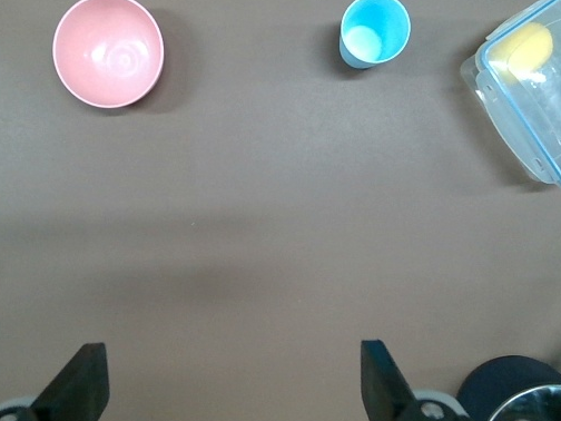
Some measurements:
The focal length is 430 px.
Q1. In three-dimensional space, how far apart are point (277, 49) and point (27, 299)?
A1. Around 482 mm

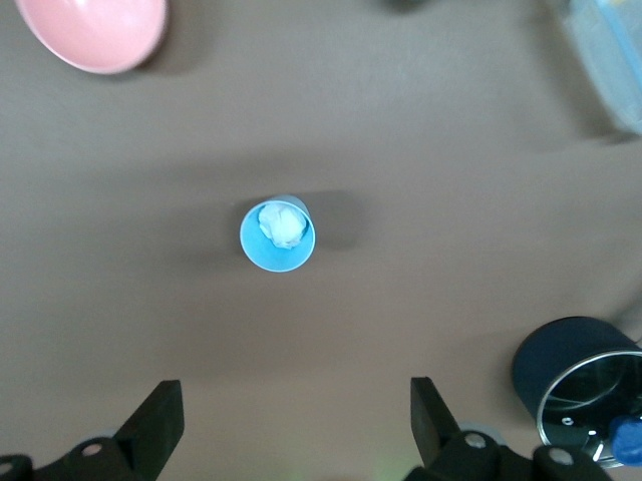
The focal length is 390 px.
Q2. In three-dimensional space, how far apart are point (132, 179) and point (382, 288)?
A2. Around 333 mm

